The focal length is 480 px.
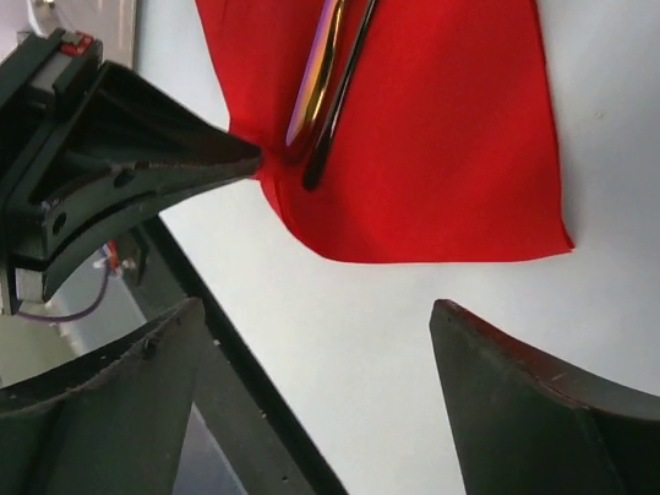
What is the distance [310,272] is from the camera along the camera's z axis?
29.8cm

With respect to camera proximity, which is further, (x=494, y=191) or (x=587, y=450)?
(x=494, y=191)

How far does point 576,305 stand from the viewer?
0.590ft

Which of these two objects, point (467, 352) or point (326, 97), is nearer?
point (467, 352)

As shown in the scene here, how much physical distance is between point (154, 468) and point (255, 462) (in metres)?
0.36

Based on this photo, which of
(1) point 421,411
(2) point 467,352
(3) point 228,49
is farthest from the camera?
(3) point 228,49

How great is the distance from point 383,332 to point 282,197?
9.8 centimetres

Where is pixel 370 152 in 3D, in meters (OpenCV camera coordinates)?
(0.019, -0.046, 0.233)

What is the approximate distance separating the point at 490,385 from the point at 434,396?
6.20 inches

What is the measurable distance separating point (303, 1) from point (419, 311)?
165 mm

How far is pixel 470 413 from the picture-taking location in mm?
113

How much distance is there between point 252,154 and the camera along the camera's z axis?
0.24 meters

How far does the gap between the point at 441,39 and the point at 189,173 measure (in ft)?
0.40

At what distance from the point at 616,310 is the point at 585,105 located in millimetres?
72

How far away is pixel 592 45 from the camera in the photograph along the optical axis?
0.502 ft

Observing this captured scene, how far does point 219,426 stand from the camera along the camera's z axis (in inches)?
18.48

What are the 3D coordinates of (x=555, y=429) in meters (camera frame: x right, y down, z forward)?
(0.034, 0.027, 0.072)

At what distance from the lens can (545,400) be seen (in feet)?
0.25

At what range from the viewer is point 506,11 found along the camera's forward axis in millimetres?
168

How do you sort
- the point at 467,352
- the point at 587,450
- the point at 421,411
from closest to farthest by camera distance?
the point at 587,450, the point at 467,352, the point at 421,411

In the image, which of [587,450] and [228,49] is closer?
[587,450]

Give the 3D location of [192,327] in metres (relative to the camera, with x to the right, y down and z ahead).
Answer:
(-0.039, 0.023, 0.135)

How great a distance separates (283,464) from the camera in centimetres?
39.2
